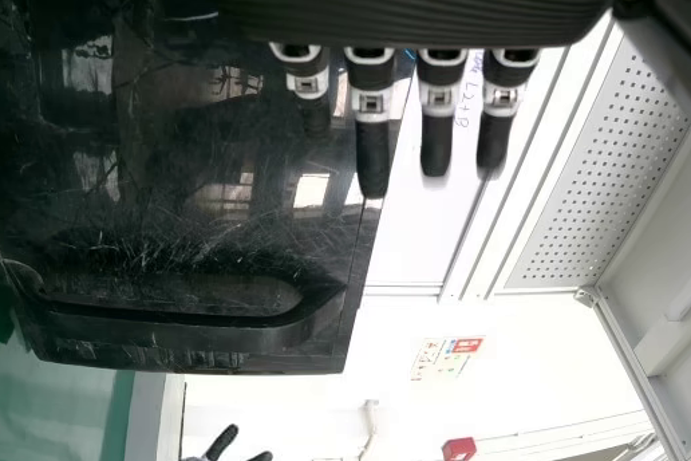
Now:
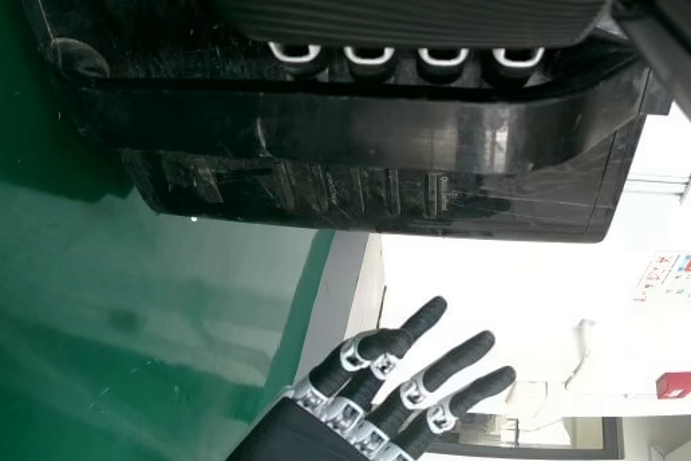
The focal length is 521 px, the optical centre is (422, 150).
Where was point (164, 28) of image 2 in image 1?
[80, 262]
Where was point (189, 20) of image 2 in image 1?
[97, 260]
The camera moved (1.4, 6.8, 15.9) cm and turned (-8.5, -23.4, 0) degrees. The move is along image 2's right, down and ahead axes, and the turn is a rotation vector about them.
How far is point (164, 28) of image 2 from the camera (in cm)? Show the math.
Match in image 1: (80, 262)
Lens distortion: too large to triangulate
Estimated depth ≈ 17.5 cm
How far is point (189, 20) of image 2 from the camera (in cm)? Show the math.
Match in image 1: (97, 260)
Lens distortion: too large to triangulate
Estimated depth ≈ 17.2 cm
